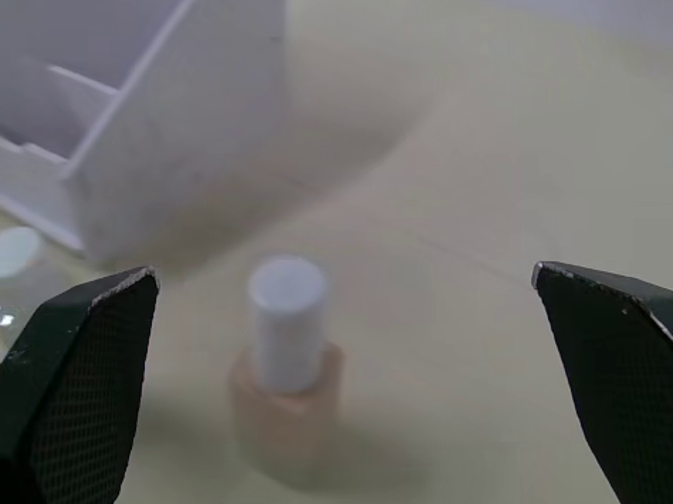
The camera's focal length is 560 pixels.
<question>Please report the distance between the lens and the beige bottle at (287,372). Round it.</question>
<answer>7 inches</answer>
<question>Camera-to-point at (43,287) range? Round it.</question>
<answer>7 inches</answer>
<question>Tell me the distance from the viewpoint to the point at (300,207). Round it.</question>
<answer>14 inches</answer>
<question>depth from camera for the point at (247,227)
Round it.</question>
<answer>13 inches</answer>
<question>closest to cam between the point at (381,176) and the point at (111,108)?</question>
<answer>the point at (111,108)</answer>
